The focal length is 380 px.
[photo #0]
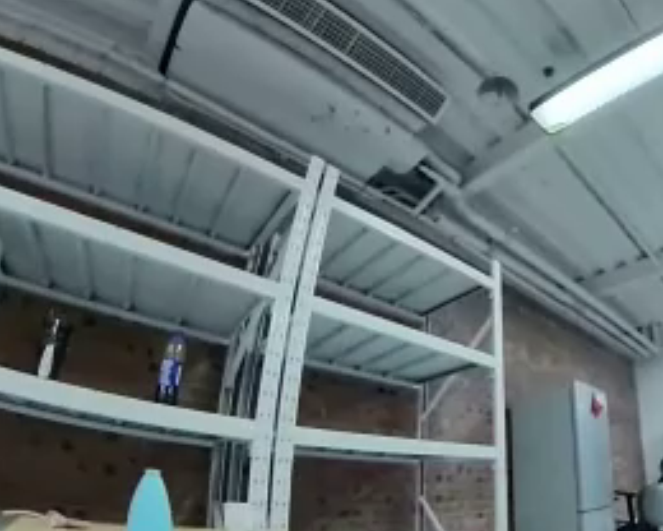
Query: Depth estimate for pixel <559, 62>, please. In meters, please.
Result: In camera coordinates, pixel <559, 62> has a depth of 1.72 m.
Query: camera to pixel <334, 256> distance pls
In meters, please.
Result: The distance from the camera to pixel <334, 256> is 1.85 m.
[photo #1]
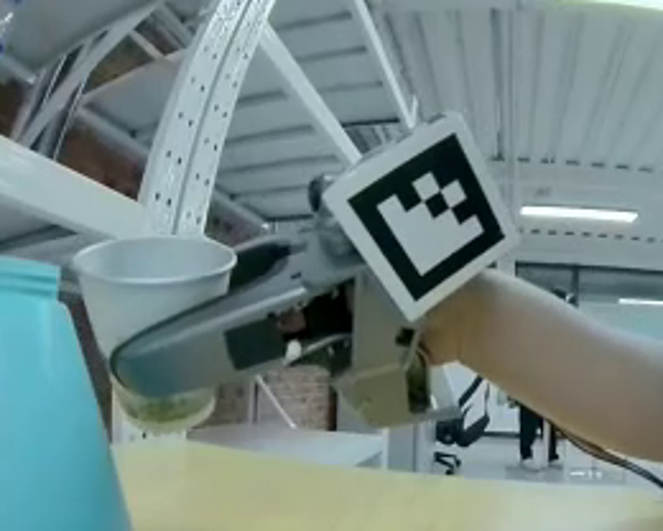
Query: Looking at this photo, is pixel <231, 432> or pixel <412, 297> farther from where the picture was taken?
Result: As for pixel <231, 432> and pixel <412, 297>, the farther away is pixel <231, 432>.
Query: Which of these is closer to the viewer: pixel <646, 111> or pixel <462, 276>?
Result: Looking at pixel <646, 111> and pixel <462, 276>, the camera sits closer to pixel <462, 276>.
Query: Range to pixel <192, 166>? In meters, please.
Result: In camera coordinates, pixel <192, 166> has a depth of 0.61 m.
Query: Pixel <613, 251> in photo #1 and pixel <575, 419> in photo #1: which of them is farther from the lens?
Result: Comparing pixel <613, 251> in photo #1 with pixel <575, 419> in photo #1, the object at greater depth is pixel <613, 251> in photo #1.
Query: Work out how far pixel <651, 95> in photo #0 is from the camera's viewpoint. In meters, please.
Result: The camera sees pixel <651, 95> in photo #0 at a depth of 1.64 m.
